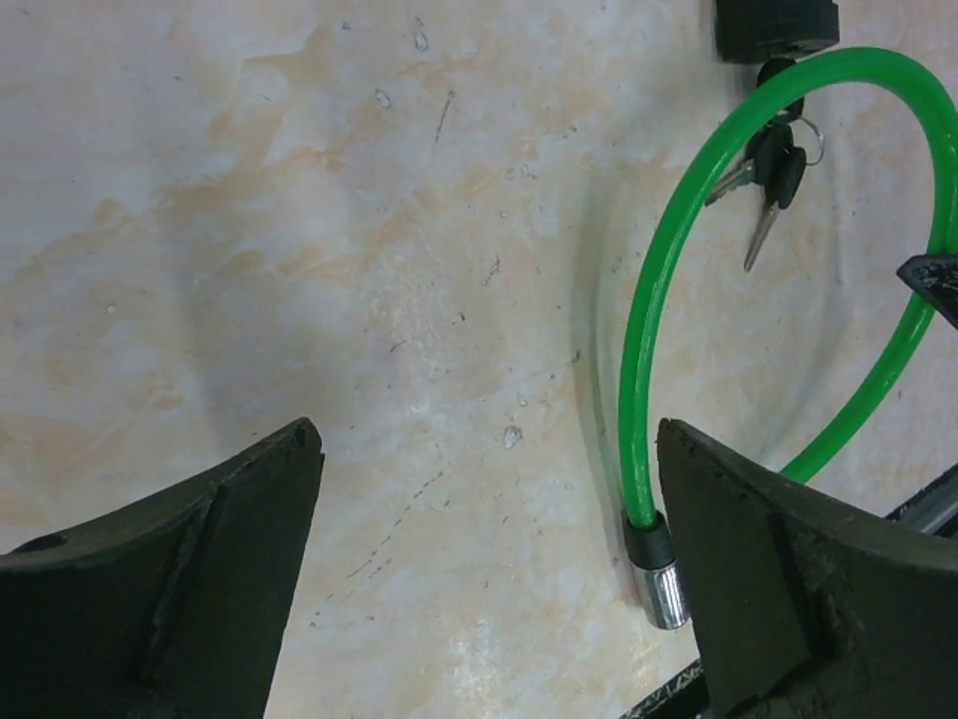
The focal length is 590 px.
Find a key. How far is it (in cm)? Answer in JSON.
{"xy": [786, 179], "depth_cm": 28.2}
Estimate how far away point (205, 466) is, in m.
0.17
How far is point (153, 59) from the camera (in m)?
0.15
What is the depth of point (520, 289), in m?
0.22
